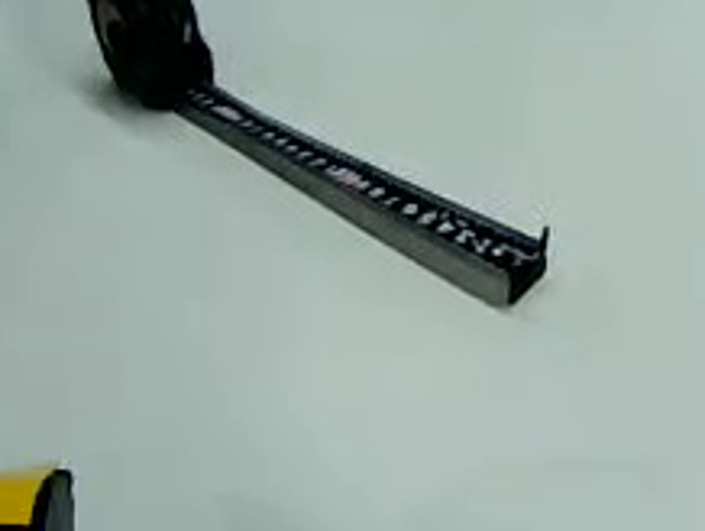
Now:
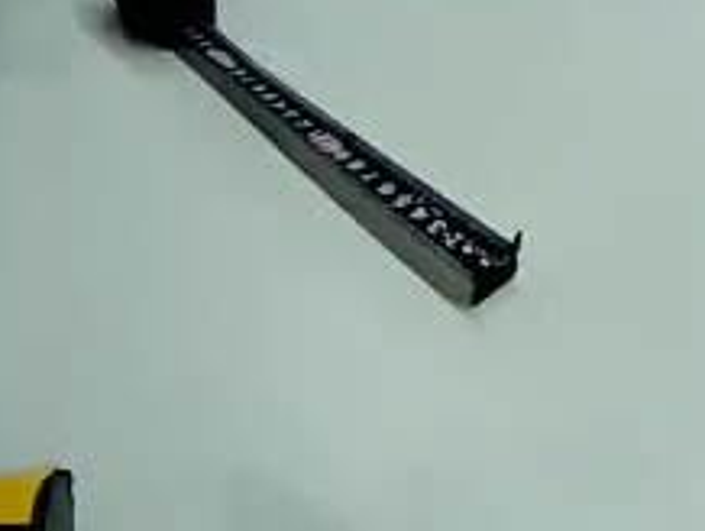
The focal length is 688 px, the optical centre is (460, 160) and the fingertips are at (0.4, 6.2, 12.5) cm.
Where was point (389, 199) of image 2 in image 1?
[414, 218]
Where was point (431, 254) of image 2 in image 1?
[463, 262]
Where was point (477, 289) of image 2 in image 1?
[512, 288]
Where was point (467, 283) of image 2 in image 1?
[502, 283]
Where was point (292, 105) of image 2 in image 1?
[304, 146]
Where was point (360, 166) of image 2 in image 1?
[380, 193]
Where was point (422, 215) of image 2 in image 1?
[448, 228]
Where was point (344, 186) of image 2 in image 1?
[367, 212]
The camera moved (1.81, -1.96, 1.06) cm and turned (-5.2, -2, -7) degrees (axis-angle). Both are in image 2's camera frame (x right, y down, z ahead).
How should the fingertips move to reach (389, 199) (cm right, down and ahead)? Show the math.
In image 1: (414, 218)
Lens distortion: small
Corrected for the turn = (414, 218) rotated by (5.2, 2, 7) degrees = (435, 151)
Shift in y = 151 - 199 = -48 px
Pixels from centre = 151 - 160 = -9 px
Depth = (focal length · move down - pixels from centre · move ahead) / shift = (688 · (-1.96) - (-9) · 1.06) / (-48) = (-1348.48 - (-9.54)) / (-48) = -1338.94 / (-48) = 27.9 cm
Right of the camera = (x - centre x) · depth / focal length = (389 - 460) · 27.9 / 688 = -2.9 cm
Down from the camera = (y - centre y) · depth / focal length = (199 - 160) · 27.9 / 688 = 1.6 cm
Offset = (right, down, depth) - fingertips = (-2.9, 1.6, 27.9) - (0.4, 6.2, 12.5) = (-3.3, -4.6, 15.4) cm
Between the fingers? no
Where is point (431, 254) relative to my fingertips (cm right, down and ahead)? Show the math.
In image 1: (463, 262)
Lens distortion: small
Corrected for the turn = (463, 262) rotated by (5.2, 2, 7) degrees = (478, 200)
Shift in y = 200 - 254 = -54 px
Pixels from centre = 200 - 160 = 40 px
Depth = (focal length · move down - pixels from centre · move ahead) / shift = (688 · (-1.96) - 40 · 1.06) / (-54) = (-1348.48 - 42.4) / (-54) = -1390.88 / (-54) = 25.8 cm
Right of the camera = (x - centre x) · depth / focal length = (431 - 460) · 25.8 / 688 = -1.1 cm
Down from the camera = (y - centre y) · depth / focal length = (254 - 160) · 25.8 / 688 = 3.5 cm
Offset = (right, down, depth) - fingertips = (-1.1, 3.5, 25.8) - (0.4, 6.2, 12.5) = (-1.5, -2.7, 13.3) cm
Between the fingers? no
